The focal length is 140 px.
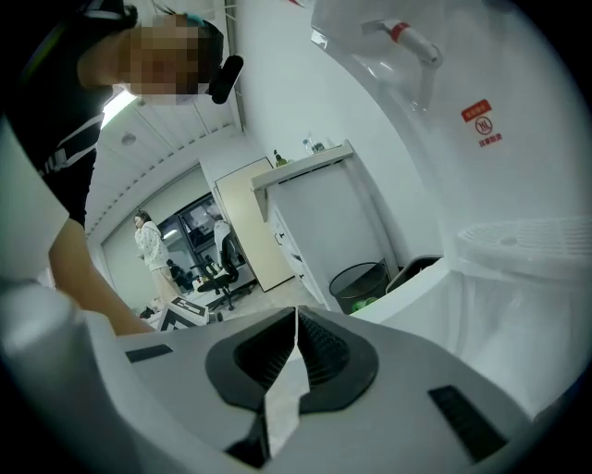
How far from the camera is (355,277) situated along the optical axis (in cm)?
63.6

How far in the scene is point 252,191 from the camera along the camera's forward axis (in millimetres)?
529

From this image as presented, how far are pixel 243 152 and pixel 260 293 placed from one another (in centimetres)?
221.7

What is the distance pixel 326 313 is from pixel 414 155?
21.94 inches

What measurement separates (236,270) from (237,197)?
1036mm

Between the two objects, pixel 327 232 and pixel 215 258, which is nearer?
pixel 327 232

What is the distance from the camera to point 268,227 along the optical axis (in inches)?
70.29

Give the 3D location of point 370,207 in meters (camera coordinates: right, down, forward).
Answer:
(0.361, -0.145, 0.645)

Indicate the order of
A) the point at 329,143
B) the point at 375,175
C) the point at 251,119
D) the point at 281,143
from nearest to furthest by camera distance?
the point at 375,175 < the point at 329,143 < the point at 281,143 < the point at 251,119

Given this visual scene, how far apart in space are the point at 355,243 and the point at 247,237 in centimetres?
142.9

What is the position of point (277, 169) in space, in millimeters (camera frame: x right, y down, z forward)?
(-84, -266, 522)

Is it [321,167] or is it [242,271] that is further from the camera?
[242,271]

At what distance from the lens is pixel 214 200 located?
2.312m

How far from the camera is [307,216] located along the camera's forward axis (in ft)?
1.923

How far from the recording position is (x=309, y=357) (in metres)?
0.081

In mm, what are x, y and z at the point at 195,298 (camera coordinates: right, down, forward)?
(-1794, 1082, 2016)

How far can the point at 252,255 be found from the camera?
1698 millimetres

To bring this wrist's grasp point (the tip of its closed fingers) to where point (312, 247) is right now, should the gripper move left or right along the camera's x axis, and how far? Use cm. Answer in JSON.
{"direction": "right", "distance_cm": 6.6}

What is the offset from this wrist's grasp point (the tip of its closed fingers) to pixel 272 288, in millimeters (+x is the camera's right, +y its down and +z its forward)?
(-312, 588, 1558)

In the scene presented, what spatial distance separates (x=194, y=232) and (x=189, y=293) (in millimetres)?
1162

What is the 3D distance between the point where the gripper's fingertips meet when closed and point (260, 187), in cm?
49.7

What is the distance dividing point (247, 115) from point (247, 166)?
2.829 ft

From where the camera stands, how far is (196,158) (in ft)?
6.446

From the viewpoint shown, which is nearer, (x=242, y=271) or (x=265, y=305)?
(x=265, y=305)

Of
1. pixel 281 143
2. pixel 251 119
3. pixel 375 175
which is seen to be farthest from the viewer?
pixel 251 119

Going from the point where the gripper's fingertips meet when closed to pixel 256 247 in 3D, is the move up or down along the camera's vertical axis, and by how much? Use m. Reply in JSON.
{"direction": "down", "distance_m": 0.084}

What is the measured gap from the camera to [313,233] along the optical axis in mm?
590
